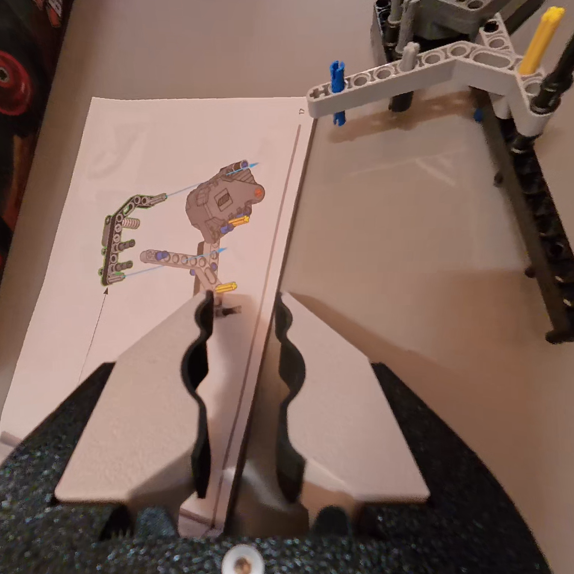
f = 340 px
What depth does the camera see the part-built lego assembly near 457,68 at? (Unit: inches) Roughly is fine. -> ~5 in
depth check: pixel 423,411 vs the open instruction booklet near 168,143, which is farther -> The open instruction booklet near 168,143
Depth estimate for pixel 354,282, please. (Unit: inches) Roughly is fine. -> ~6 in
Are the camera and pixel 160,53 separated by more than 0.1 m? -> Yep
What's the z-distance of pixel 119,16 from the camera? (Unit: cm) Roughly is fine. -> ~21 cm
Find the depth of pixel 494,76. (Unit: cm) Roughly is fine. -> ~13 cm
